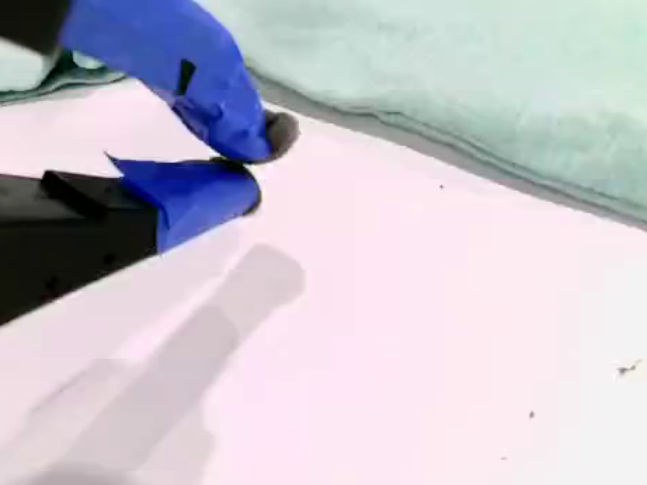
The distance between the lens and the point at (x=487, y=464) is 4.5 inches.
A string stretched from the point at (x=153, y=474) to the point at (x=323, y=304) would measure 2.1 inches.
The distance from the camera to the point at (x=359, y=387) is 5.2 inches.
The range from the camera to the point at (x=323, y=304) is 5.9 inches.
The distance between the lens and the point at (x=153, y=474) is 5.3 inches.
The straight-line distance between the point at (x=359, y=387) and the point at (x=338, y=475) is 0.8 inches.
